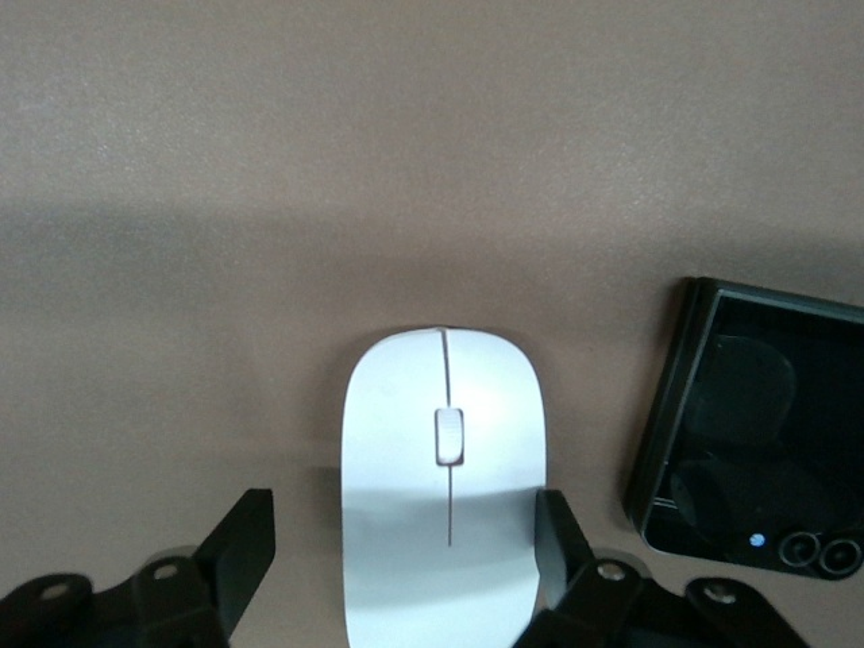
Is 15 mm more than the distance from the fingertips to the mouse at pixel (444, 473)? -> no
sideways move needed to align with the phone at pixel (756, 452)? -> Estimate: 10.5 cm right.
